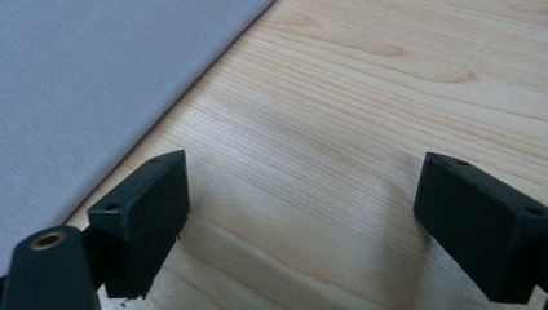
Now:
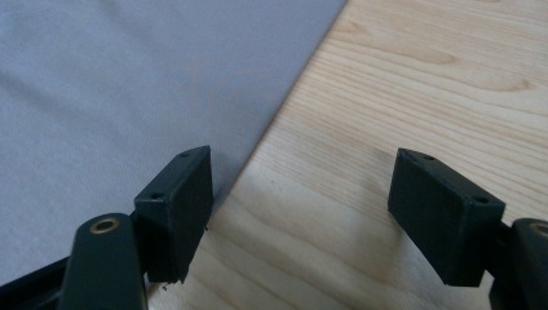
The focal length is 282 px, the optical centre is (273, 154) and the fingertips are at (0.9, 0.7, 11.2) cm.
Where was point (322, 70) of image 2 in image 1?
[267, 62]
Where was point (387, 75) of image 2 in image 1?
[332, 67]
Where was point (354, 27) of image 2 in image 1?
[305, 20]
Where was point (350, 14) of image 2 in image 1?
[303, 8]
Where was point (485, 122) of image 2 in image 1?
[426, 113]
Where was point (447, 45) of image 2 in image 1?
[397, 38]
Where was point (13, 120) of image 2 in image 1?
out of view
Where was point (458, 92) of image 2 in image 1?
[403, 83]
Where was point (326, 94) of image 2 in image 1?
[268, 86]
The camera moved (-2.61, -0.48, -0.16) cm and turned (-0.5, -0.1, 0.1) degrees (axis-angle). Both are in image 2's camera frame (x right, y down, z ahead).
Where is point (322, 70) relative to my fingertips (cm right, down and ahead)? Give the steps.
Match in image 1: (267, 62)
Lens distortion: small
Corrected for the turn = (267, 62) rotated by (0.5, 0.1, -0.1) degrees = (267, 59)
Disparity in x = 267 − 322 = -55 px
Pixels from centre = 267 − 273 = -6 px
Depth = (focal length × move right − pixels from centre × move ahead) ÷ disparity = (282 × (-2.61) − (-6) × (-0.16)) ÷ (-55) = (-736.02 − 0.96) ÷ (-55) = -736.98 ÷ (-55) = 13.4 cm
Right of the camera = (x − centre x) × depth ÷ focal length = (322 − 273) × 13.4 ÷ 282 = 2.3 cm
Down from the camera = (y − centre y) × depth ÷ focal length = (70 − 154) × 13.4 ÷ 282 = -4.0 cm
Offset = (right, down, depth) − fingertips = (2.3, -4.0, 13.4) − (0.9, 0.7, 11.2) = (1.4, -4.7, 2.2) cm
Would closing now pinch that exact spot? no
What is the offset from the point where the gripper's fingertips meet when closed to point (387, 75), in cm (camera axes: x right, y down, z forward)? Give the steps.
Match in image 1: (332, 67)
Lens distortion: small
Corrected for the turn = (332, 67) rotated by (0.5, 0.1, -0.1) degrees = (333, 64)
Disparity in x = 333 − 387 = -54 px
Pixels from centre = 333 − 273 = 60 px
Depth = (focal length × move right − pixels from centre × move ahead) ÷ disparity = (282 × (-2.61) − 60 × (-0.16)) ÷ (-54) = (-736.02 − (-9.6)) ÷ (-54) = -726.42 ÷ (-54) = 13.5 cm
Right of the camera = (x − centre x) × depth ÷ focal length = (387 − 273) × 13.5 ÷ 282 = 5.5 cm
Down from the camera = (y − centre y) × depth ÷ focal length = (75 − 154) × 13.5 ÷ 282 = -3.8 cm
Offset = (right, down, depth) − fingertips = (5.5, -3.8, 13.5) − (0.9, 0.7, 11.2) = (4.6, -4.5, 2.3) cm
Would closing now pinch that exact spot? no
